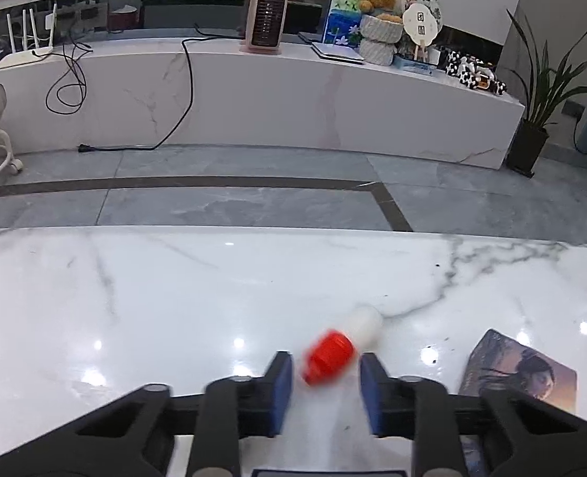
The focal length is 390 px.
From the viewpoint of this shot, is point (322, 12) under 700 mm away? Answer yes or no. No.
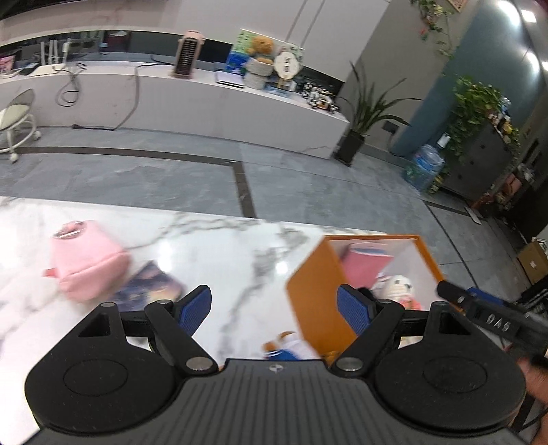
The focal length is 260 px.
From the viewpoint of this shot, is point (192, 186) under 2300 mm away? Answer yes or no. Yes.
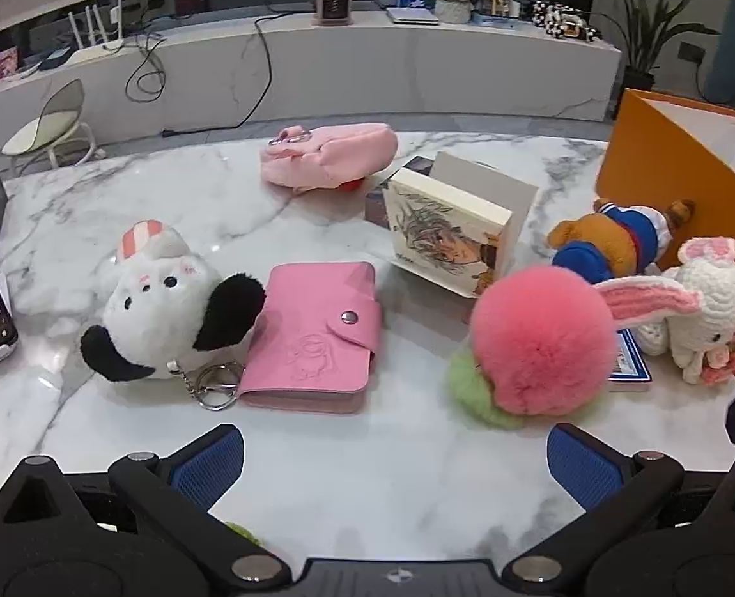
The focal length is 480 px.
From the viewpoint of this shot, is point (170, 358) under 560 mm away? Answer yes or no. Yes.
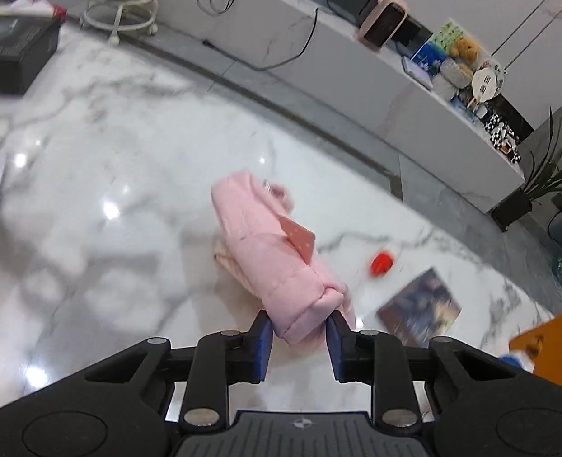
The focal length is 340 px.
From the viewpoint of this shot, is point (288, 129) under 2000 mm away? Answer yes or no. Yes.
